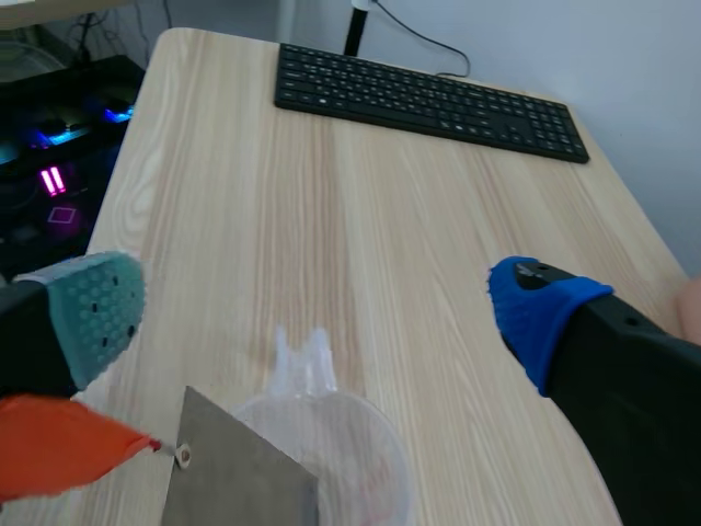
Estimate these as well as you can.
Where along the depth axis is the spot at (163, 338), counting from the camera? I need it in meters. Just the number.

0.291

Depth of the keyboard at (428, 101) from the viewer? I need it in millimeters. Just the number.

541

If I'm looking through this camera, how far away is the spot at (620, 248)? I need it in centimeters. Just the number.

47.5

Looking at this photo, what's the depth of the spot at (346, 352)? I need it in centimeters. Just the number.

31.8

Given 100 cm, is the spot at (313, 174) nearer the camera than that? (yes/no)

Yes.

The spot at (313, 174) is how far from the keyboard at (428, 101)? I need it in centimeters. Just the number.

21.0

